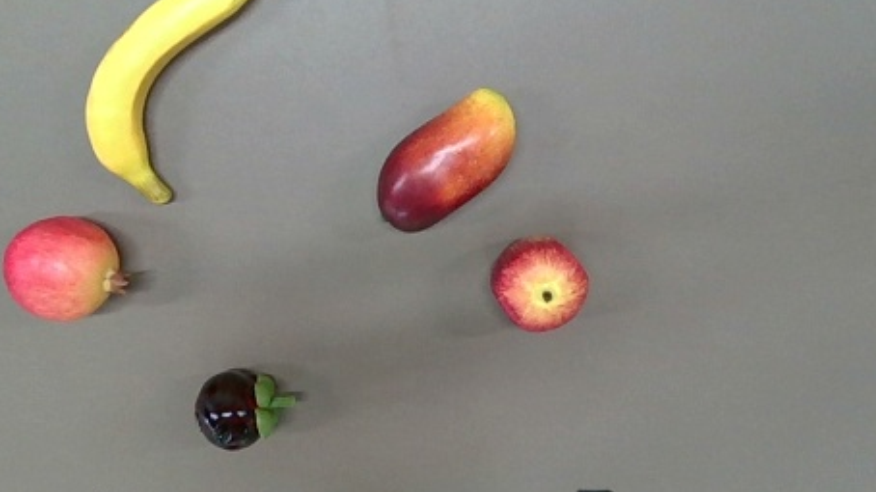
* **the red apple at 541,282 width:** 0.07 m.
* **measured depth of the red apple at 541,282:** 0.54 m.
